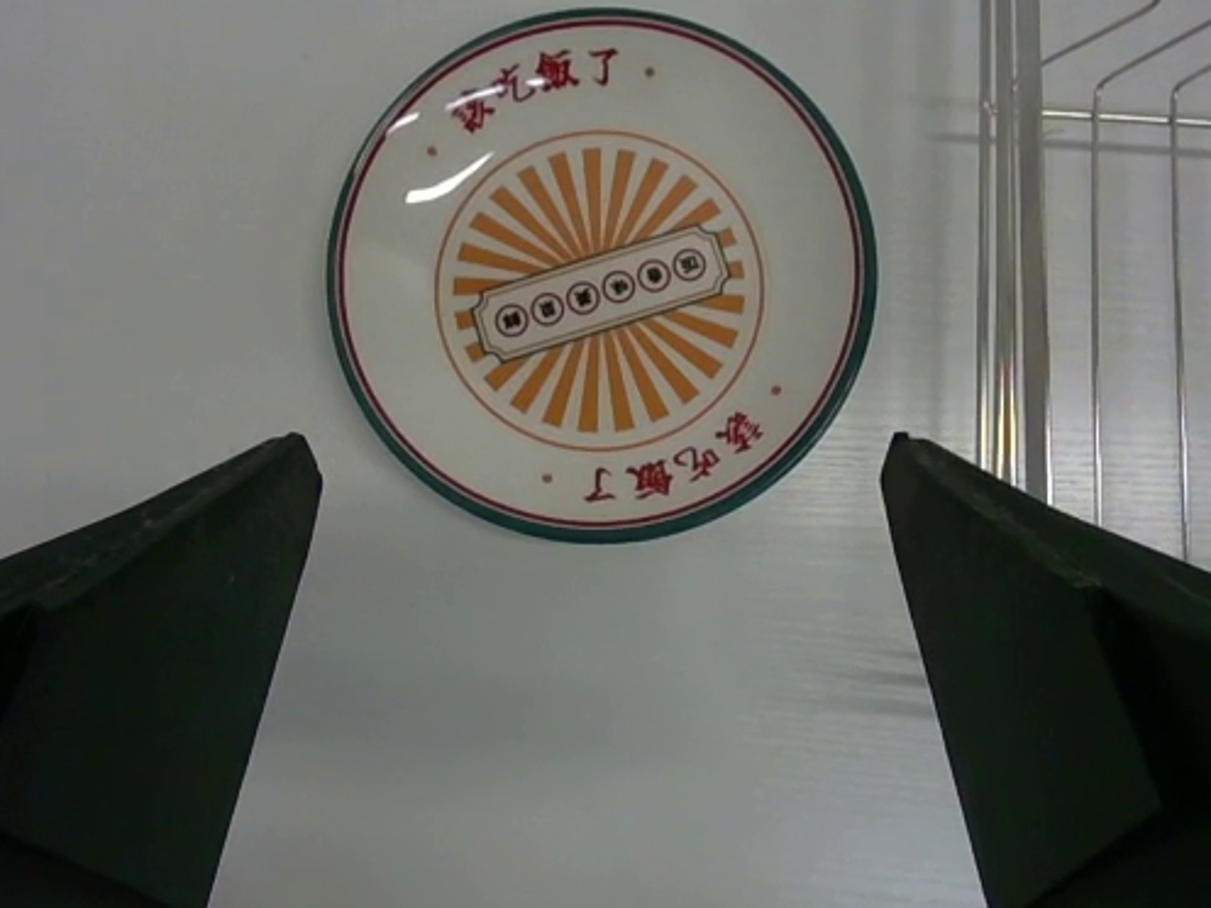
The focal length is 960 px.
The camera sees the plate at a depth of 36.7 cm.
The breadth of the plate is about 20.2 cm.
